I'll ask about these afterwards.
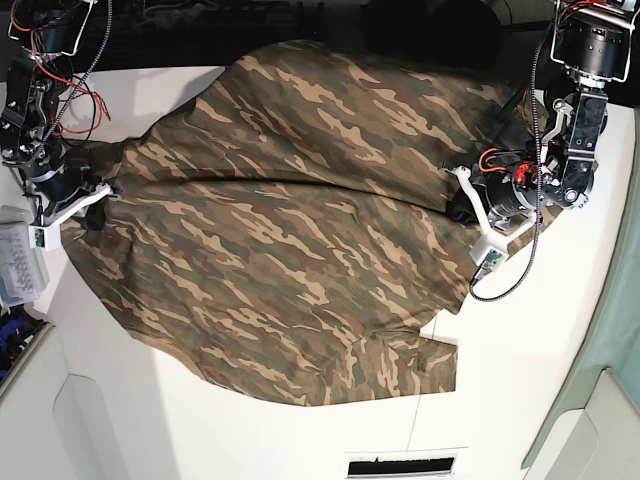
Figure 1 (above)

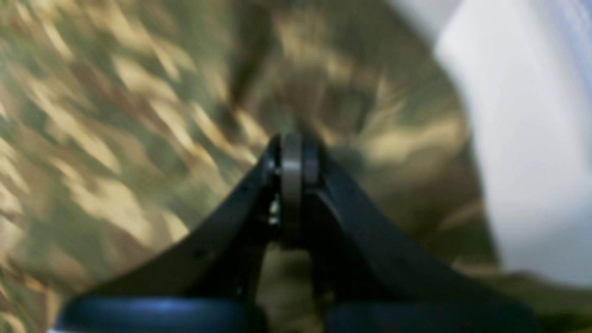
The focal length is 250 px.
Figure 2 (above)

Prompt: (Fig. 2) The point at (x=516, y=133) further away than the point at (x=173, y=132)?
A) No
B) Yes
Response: A

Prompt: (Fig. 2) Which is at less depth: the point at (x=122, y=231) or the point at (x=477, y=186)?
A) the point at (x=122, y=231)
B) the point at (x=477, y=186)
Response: B

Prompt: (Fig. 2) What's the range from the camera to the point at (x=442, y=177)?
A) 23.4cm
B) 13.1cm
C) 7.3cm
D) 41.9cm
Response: B

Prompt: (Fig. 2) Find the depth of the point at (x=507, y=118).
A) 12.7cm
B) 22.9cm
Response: A

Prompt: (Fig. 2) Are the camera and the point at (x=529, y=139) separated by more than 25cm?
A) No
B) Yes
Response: A

